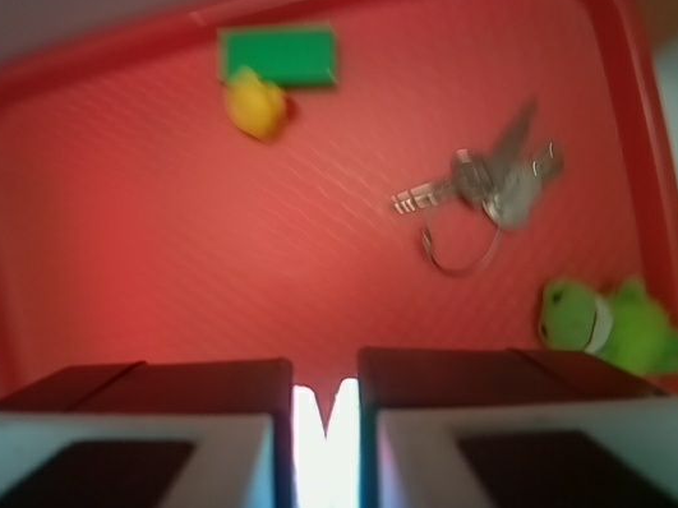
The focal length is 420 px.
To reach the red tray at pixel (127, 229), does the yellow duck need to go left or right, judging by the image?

left

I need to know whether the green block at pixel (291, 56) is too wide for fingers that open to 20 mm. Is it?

Yes

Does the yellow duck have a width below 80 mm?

Yes

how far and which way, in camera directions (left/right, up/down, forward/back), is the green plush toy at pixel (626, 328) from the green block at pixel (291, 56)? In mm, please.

right 163; down 140; back 28

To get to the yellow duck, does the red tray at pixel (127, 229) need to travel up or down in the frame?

up

